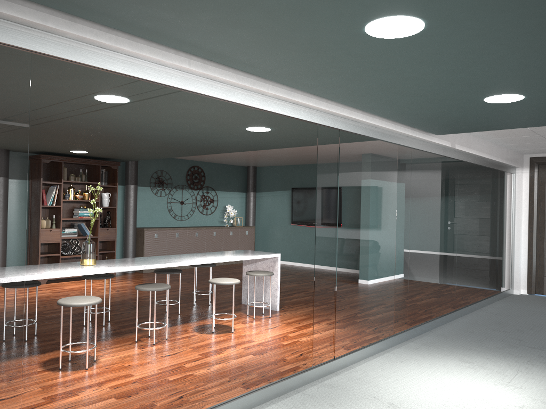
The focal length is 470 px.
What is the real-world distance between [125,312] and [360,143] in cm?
339

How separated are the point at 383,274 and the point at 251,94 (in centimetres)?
218

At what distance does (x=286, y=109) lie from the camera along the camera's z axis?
3162mm

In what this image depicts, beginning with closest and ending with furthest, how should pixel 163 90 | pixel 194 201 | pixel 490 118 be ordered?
pixel 163 90 → pixel 490 118 → pixel 194 201

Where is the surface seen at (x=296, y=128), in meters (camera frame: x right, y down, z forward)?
(0.23, -0.74, 4.60)

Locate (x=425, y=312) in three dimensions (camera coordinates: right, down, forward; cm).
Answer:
(159, 113, 493)

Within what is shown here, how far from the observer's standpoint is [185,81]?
2524 mm

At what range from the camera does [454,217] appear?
5.52 m

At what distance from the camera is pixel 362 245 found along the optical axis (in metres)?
3.97

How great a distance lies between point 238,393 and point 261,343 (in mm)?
1187

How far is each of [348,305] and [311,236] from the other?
6336 mm

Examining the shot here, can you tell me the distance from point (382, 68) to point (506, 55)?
606 mm

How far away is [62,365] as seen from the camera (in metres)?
3.66

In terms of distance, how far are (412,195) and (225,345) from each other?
230 centimetres

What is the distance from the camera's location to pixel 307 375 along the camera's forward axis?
133 inches

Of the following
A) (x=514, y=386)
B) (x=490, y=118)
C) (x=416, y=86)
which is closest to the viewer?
(x=416, y=86)

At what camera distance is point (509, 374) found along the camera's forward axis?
368 centimetres

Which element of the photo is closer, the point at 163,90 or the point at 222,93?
the point at 222,93

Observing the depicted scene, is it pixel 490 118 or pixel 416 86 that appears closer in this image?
pixel 416 86

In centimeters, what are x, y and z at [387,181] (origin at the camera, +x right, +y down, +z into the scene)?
(104, -21, 428)

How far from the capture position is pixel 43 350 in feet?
13.1

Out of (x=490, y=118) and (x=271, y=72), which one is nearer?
(x=271, y=72)

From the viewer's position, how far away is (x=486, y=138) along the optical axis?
595 centimetres
